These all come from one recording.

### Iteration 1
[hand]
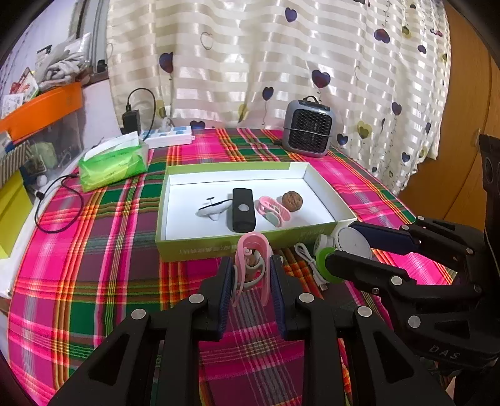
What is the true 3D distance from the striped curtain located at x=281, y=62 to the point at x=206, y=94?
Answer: around 22.9 cm
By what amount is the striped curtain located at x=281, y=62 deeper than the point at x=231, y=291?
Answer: around 30.9 cm
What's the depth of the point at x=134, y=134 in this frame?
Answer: around 29.1 cm

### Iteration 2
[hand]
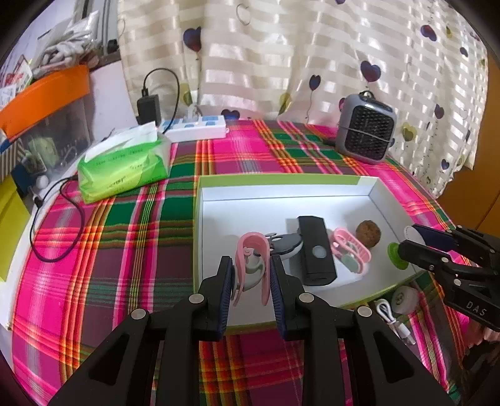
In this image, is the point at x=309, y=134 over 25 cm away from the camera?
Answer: yes
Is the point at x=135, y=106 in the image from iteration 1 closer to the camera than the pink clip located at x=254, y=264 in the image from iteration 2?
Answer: no
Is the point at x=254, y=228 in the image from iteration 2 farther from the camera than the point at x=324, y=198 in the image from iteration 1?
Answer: no
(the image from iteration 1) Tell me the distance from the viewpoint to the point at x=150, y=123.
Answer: around 45.2 cm
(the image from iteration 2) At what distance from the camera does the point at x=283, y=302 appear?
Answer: around 7.7 cm
